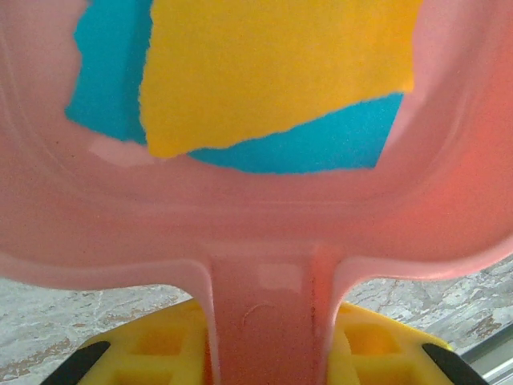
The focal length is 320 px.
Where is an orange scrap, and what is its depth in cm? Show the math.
Pixel: (272, 64)
Endpoints: (143, 78), (413, 78)
Span in the image = 413 − 143 = 270 px
Physical span ≈ 7.4 cm
Distance from the camera = focal length × physical span / span in the image = 320 × 7.4 / 270 = 8.8 cm
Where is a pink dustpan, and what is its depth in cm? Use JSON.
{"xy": [264, 249], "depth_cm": 6.8}
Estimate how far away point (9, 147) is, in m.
0.076
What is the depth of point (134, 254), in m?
0.065
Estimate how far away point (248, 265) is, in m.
0.065
